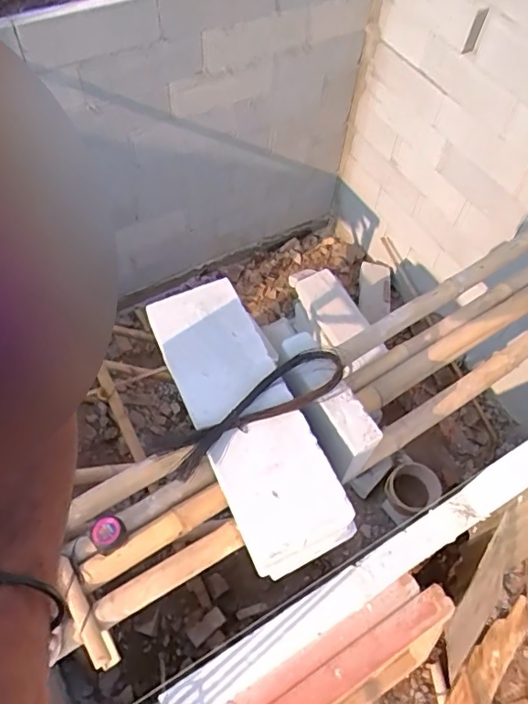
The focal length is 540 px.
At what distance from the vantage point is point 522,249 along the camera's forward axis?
5.974 ft

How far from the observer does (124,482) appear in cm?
122.6

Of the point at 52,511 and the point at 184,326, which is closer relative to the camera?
the point at 52,511

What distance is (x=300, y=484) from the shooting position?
1038mm

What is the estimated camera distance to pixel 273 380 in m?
1.15

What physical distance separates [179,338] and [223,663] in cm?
69.7

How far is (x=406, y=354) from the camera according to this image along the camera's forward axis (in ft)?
4.98

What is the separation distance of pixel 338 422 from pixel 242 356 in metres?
0.25

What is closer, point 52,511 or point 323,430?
point 52,511

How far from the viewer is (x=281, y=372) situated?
1.16 m

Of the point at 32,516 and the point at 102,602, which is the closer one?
the point at 32,516

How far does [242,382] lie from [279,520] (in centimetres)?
29.5

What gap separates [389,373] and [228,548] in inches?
24.74

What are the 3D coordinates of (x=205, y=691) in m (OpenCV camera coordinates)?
(-0.121, 0.695, 1.098)

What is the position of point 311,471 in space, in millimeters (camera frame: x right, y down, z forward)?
(95, 235, 1056)

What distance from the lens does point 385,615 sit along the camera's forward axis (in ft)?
6.70

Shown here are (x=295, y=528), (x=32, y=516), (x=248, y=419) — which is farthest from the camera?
(x=248, y=419)

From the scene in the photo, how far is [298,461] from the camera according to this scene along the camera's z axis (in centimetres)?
106.5

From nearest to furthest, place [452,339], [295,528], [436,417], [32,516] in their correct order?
[32,516], [295,528], [436,417], [452,339]

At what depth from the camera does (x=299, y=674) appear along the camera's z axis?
1944 mm

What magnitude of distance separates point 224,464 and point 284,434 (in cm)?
13.6

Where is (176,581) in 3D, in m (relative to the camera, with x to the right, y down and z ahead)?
(-0.190, 0.501, 1.169)

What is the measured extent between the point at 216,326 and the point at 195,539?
485mm
